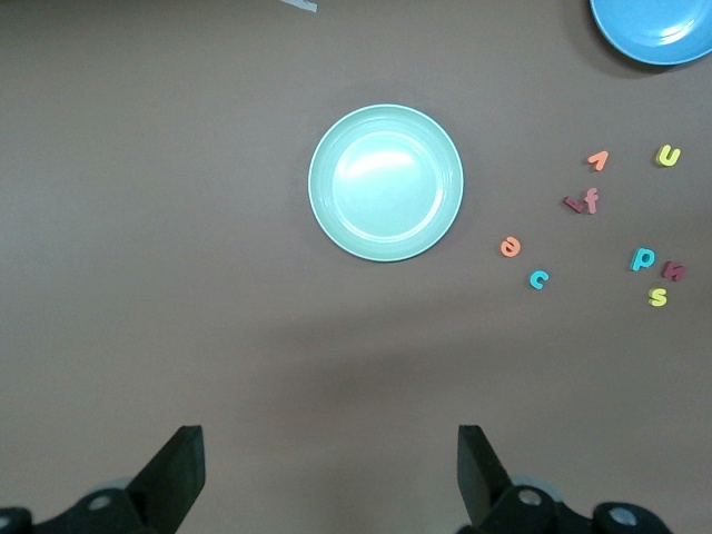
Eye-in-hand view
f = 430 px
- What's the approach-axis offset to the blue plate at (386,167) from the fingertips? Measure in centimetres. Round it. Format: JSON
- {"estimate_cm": 42}
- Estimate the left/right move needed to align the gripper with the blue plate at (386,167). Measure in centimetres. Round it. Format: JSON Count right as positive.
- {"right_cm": 4}
